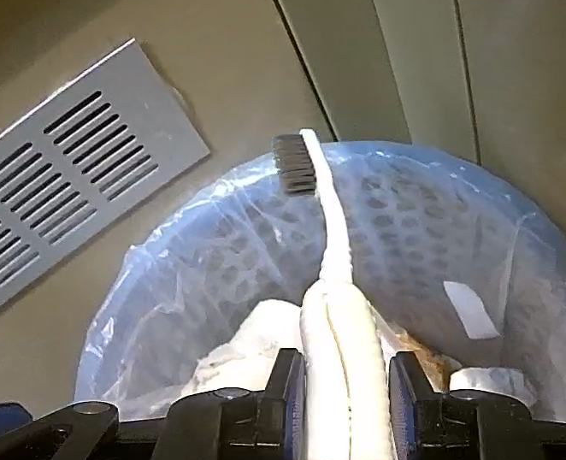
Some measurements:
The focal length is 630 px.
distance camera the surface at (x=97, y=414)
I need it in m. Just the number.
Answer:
0.092
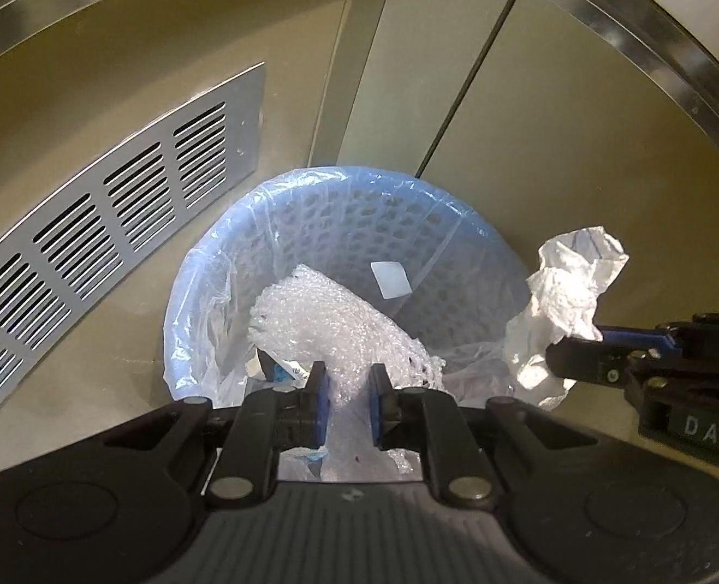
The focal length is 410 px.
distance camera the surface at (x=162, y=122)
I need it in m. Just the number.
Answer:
0.142
